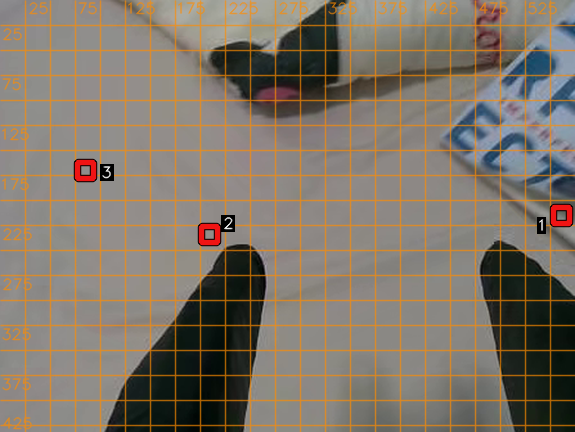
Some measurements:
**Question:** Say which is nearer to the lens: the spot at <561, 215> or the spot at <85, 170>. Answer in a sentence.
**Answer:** The nearer one is the spot at <561, 215>.

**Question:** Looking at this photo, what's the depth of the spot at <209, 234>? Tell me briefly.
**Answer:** Close to 0.450 metres.

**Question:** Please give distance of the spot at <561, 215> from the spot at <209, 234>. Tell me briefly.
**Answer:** 0.271 metres or so.

